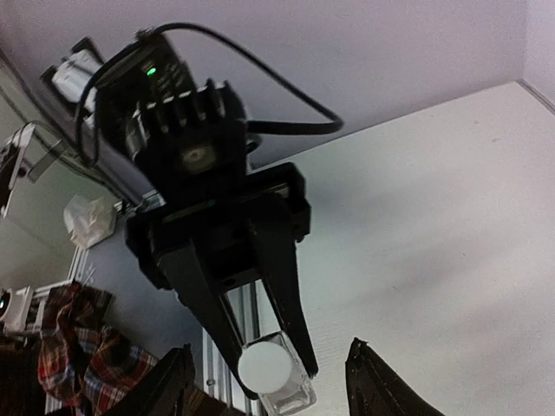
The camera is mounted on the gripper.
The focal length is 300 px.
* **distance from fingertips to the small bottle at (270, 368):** 0.6 inches
